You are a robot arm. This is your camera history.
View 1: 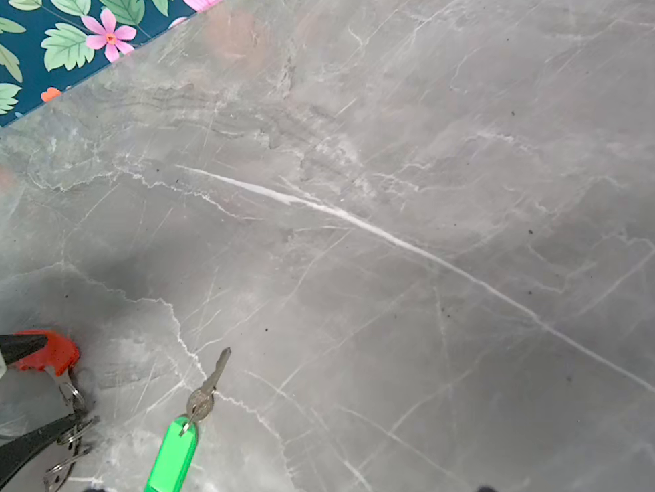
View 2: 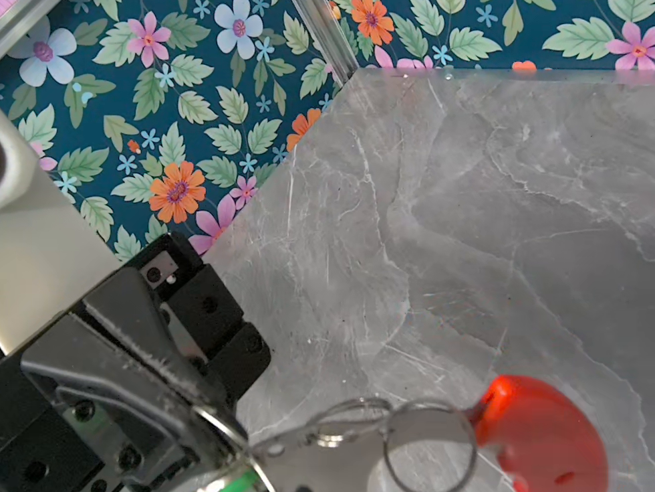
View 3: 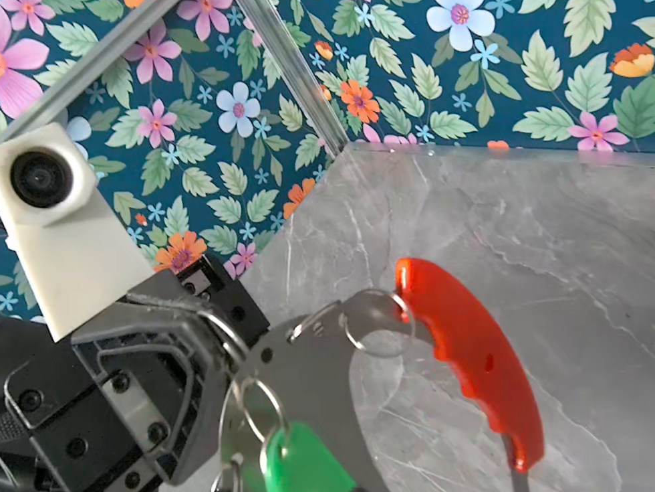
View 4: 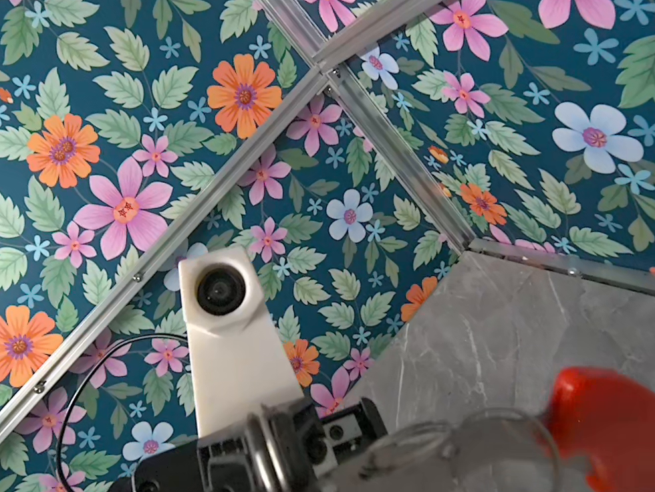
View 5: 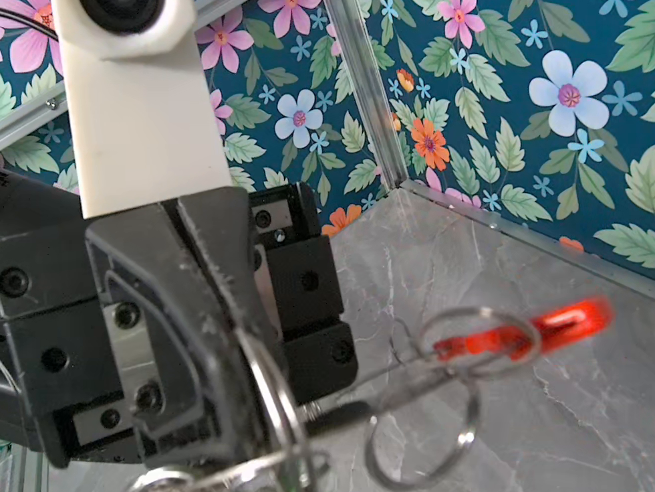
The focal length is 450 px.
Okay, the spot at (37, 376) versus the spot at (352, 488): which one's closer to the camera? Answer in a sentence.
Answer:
The nearer to the camera, of the spot at (37, 376) and the spot at (352, 488), is the spot at (37, 376).
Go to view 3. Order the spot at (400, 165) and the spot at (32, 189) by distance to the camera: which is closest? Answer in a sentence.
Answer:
Between the spot at (400, 165) and the spot at (32, 189), the one more in the foreground is the spot at (32, 189).
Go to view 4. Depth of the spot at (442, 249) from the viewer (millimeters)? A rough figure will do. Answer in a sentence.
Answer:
The estimated depth of the spot at (442, 249) from the camera is 883 mm.
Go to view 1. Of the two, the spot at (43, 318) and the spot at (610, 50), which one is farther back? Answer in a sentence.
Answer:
For the spot at (43, 318) versus the spot at (610, 50), the deeper object is the spot at (43, 318).
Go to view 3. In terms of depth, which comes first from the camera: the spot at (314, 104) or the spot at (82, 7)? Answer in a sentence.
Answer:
Out of the spot at (314, 104) and the spot at (82, 7), closest to the camera is the spot at (82, 7).
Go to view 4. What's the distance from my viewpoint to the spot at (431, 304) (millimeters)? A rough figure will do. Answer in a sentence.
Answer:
The estimated depth of the spot at (431, 304) from the camera is 777 mm.
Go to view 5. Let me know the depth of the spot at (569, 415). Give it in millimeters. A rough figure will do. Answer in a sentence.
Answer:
Judging by eye, the spot at (569, 415) is 437 mm from the camera.
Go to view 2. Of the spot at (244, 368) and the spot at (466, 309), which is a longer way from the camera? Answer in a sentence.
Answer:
In terms of distance to the camera, between the spot at (244, 368) and the spot at (466, 309) the larger belongs to the spot at (466, 309).
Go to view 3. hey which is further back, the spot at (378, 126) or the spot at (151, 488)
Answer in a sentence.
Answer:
Of the spot at (378, 126) and the spot at (151, 488), the one sitting further away is the spot at (378, 126).
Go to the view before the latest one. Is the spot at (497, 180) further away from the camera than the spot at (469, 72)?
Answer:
yes
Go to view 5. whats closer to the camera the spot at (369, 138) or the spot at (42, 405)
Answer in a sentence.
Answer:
Comparing how far the spot at (369, 138) and the spot at (42, 405) are from the camera, the nearer is the spot at (42, 405).
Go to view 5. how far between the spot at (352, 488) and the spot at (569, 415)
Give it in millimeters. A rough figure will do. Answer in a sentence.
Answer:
Measured point to point, the spot at (352, 488) and the spot at (569, 415) are 213 mm apart.
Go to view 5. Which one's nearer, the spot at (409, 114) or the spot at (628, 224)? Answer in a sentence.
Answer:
Weighing the spot at (409, 114) against the spot at (628, 224) for camera distance, the nearer is the spot at (628, 224).
